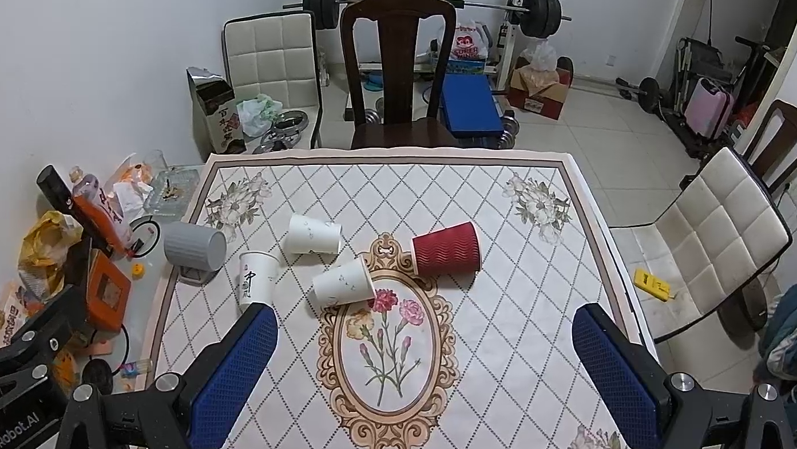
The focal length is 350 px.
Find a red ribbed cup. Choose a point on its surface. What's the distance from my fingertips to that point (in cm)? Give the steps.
Where the fingertips would meet: at (427, 302), depth ~ 12.9 cm
Red ribbed cup: at (444, 251), depth ~ 55.9 cm
Ahead = object depth - fingertip depth = 55.9 - 12.9 = 43.0 cm
Right of the fingertips ~ 3.2 cm
Down from the fingertips ~ 3.6 cm
Total distance = sqrt(ahead**2 + right**2 + down**2) = sqrt(43.0**2 + 3.2**2 + 3.6**2) = 43.3 cm
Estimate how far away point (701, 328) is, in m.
1.206
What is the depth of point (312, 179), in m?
0.733
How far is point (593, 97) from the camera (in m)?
2.554
